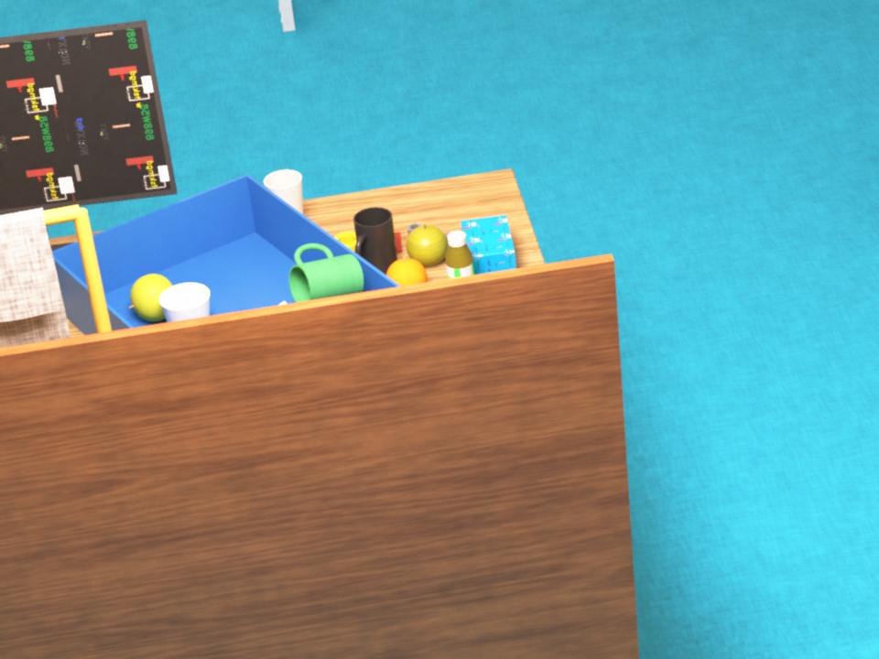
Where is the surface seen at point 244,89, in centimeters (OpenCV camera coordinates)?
(-51.1, -63.1, 607.1)

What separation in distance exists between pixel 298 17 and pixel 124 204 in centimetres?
104.1

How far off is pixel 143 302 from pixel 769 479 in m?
1.304

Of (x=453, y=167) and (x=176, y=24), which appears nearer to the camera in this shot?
(x=453, y=167)

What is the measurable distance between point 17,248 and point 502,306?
2.470 feet

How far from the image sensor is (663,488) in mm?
4470

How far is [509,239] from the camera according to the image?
397.7 cm

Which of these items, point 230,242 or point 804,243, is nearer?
point 230,242

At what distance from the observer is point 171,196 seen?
18.455 ft

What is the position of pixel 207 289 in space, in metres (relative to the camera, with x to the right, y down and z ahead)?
(-0.390, -0.067, 3.886)

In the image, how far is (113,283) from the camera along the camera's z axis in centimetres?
406.7

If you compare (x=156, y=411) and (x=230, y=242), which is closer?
(x=156, y=411)

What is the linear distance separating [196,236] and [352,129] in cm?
174.7

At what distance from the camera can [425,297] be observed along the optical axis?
10.667 ft

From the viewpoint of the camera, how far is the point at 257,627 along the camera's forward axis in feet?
11.566

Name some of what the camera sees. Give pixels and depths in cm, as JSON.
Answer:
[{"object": "box", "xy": [490, 243], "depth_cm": 397.0}]

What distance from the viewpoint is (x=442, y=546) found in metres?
3.492

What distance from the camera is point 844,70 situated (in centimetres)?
584.3
